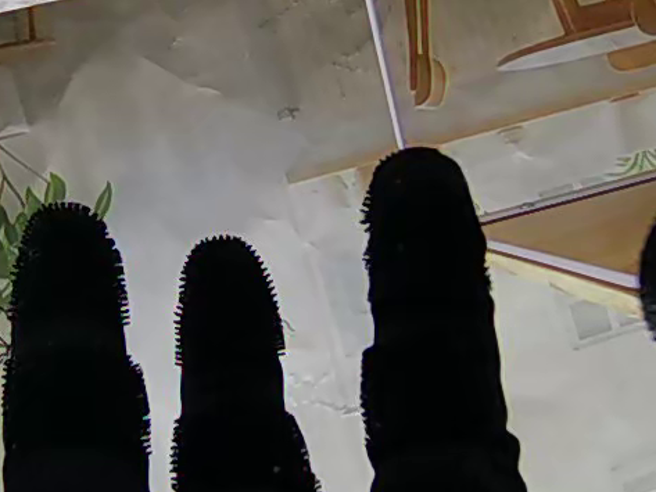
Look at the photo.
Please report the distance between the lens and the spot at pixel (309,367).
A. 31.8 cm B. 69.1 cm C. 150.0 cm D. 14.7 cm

B.

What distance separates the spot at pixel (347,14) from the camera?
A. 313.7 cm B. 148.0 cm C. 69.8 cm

C.

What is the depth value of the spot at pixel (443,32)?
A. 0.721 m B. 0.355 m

A.

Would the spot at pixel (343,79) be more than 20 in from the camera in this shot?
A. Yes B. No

A.

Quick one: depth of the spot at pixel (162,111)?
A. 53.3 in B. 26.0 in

B.

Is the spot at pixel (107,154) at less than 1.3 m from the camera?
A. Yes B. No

A.

